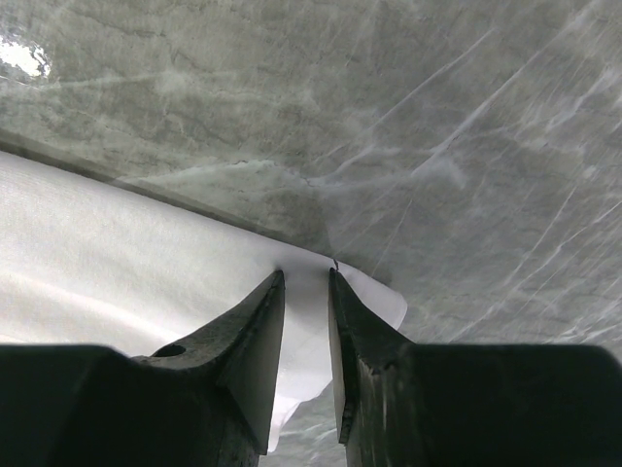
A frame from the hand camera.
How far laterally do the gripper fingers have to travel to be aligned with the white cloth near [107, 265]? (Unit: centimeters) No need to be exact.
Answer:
Left by 6 cm.
